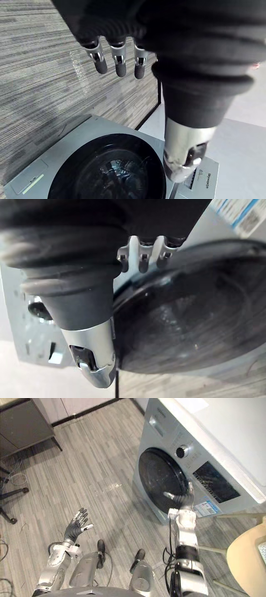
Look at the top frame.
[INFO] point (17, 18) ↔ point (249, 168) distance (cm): 173.7
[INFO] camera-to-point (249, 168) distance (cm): 102.1
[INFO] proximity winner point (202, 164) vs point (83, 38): point (83, 38)
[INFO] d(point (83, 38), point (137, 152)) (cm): 58.9
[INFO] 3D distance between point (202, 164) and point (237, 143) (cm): 102.5
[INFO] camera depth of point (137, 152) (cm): 59.2
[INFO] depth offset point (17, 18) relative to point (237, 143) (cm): -75.2
